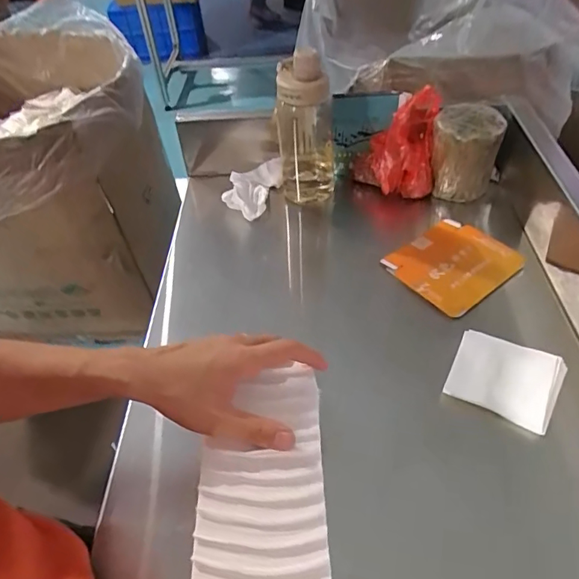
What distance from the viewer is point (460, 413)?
1.618ft

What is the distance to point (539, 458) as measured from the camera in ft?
1.512

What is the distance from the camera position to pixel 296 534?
1.104 feet

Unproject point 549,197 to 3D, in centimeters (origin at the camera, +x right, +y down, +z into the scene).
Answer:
(37.7, -13.3, 68.9)

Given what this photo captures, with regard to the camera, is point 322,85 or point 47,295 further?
point 47,295

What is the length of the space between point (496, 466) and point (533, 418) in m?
0.060

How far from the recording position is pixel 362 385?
55.0 centimetres

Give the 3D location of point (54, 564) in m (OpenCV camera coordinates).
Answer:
(-0.172, 0.201, 0.347)

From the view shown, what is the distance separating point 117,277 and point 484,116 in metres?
1.083

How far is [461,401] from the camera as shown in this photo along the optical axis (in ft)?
1.620

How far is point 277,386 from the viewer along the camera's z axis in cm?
41.6

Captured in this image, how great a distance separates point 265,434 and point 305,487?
0.160 ft

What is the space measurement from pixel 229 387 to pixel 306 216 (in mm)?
411

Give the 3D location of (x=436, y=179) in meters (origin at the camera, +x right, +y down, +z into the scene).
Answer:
(0.217, -0.163, 0.701)

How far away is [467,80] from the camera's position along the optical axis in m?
0.754

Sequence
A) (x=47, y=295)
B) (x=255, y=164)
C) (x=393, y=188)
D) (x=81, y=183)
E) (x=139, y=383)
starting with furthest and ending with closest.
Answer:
1. (x=47, y=295)
2. (x=81, y=183)
3. (x=255, y=164)
4. (x=393, y=188)
5. (x=139, y=383)

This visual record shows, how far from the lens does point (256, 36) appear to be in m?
2.606

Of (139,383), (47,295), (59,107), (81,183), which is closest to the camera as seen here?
(139,383)

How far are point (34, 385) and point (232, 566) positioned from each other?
205mm

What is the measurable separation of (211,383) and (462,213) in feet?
1.637

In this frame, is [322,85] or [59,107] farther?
[59,107]

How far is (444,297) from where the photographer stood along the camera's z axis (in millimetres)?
582

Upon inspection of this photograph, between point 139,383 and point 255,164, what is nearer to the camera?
point 139,383
